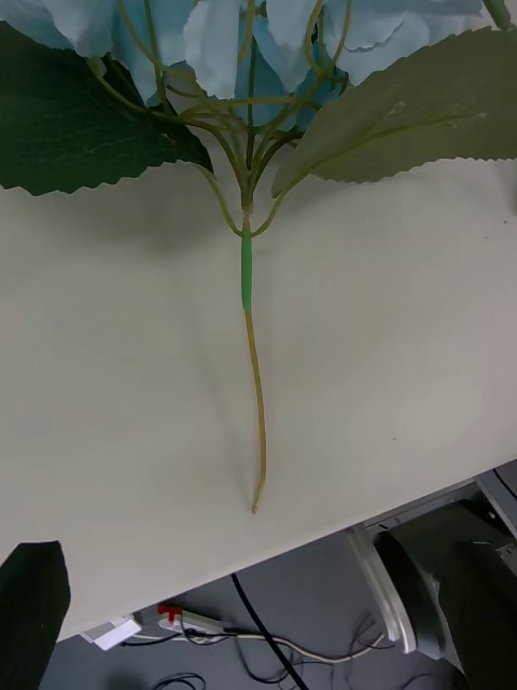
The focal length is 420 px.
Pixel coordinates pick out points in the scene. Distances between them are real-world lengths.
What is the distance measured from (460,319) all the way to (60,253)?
0.712ft

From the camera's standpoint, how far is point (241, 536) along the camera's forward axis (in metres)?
0.266

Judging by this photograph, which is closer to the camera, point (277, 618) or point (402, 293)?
point (402, 293)

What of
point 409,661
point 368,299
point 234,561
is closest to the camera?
point 368,299

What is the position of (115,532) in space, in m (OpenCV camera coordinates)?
(-0.081, 0.107, 0.241)

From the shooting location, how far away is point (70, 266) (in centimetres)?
18.5

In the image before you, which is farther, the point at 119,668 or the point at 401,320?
the point at 119,668

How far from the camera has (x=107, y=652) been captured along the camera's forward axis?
128.0cm

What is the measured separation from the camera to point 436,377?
26.0 cm

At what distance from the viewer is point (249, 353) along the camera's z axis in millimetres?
222

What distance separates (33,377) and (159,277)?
0.076 metres

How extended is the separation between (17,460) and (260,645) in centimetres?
154.1

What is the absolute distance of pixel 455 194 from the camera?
0.218m

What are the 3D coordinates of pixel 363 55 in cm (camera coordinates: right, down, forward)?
(3.4, -9.1, 13.2)

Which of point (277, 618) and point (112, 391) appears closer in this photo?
point (112, 391)

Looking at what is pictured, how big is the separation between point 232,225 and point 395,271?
0.094 meters

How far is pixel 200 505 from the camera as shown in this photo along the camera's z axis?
24.9 centimetres

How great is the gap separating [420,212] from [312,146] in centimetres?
9.2

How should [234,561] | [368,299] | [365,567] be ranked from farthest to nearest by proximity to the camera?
[365,567] → [234,561] → [368,299]

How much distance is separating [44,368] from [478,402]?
0.853ft

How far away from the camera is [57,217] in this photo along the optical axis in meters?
0.177

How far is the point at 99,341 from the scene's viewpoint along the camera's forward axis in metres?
0.200

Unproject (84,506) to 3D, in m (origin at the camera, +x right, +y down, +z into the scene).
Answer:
(-0.094, 0.088, 0.230)
